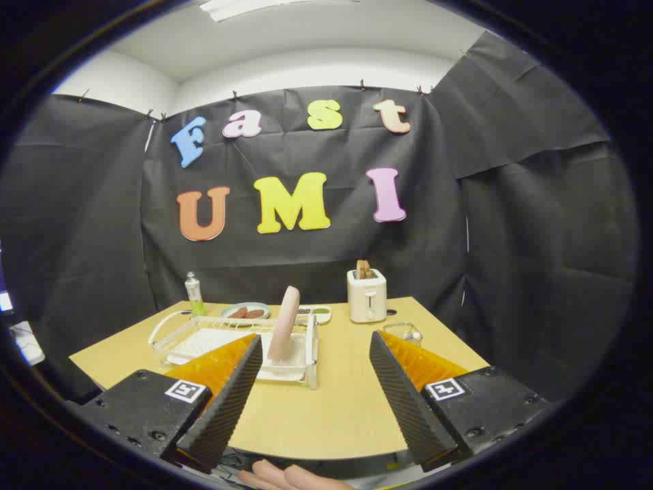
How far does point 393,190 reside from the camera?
1014mm

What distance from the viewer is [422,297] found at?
3.265 ft

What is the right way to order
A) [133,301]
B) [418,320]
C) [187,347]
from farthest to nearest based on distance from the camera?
[133,301] → [418,320] → [187,347]

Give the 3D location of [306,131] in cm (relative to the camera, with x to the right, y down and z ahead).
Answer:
(-9.9, -69.8, 101.6)

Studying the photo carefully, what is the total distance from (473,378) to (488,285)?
105.1 centimetres

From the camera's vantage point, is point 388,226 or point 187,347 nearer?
point 187,347

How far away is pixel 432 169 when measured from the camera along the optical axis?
3.297ft

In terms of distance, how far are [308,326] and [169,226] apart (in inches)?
39.21

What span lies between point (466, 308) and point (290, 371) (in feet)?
3.43

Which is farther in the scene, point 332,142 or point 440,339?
point 332,142

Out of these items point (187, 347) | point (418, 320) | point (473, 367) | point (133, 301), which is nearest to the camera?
point (473, 367)

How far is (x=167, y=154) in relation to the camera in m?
0.94

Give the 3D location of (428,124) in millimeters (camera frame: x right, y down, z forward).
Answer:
(612, -825, 1002)

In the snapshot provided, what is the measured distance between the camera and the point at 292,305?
44.3 centimetres

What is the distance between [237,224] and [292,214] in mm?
274

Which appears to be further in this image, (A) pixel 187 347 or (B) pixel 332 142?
(B) pixel 332 142

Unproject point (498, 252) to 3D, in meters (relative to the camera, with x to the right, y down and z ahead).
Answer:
(0.781, 0.029, 0.758)

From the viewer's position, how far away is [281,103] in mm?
1009

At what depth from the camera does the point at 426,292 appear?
99.4cm

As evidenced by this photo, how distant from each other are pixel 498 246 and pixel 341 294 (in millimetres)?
792

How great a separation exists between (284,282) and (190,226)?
58.9cm

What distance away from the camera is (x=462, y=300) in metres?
1.00

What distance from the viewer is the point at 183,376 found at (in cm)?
6.9
